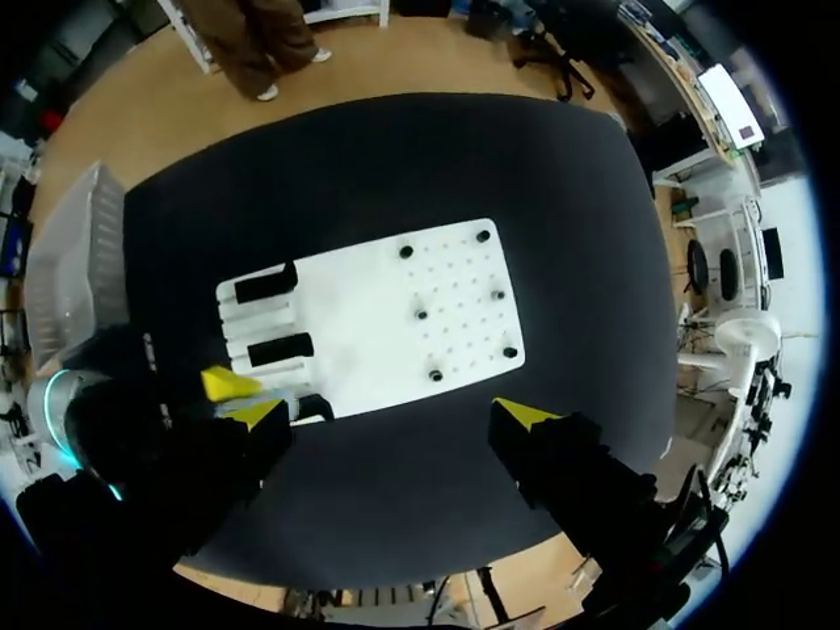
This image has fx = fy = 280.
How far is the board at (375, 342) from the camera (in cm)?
27.0
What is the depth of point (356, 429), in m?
0.26
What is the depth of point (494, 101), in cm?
28.4
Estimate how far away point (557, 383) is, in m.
0.28
